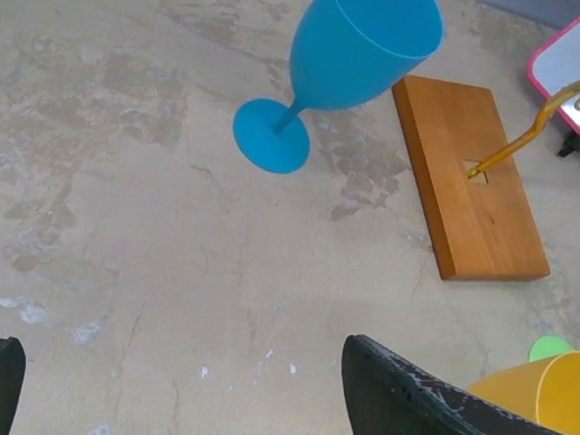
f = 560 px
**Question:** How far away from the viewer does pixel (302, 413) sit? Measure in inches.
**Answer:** Its depth is about 16.1 inches.

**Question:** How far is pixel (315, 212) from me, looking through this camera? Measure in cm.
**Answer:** I'd say 49.1 centimetres.

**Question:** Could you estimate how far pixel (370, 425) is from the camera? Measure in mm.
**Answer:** Depth: 124 millimetres.

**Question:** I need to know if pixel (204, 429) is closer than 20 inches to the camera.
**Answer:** Yes.

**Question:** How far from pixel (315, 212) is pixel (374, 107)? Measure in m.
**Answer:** 0.151 metres

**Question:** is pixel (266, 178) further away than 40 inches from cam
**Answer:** No.

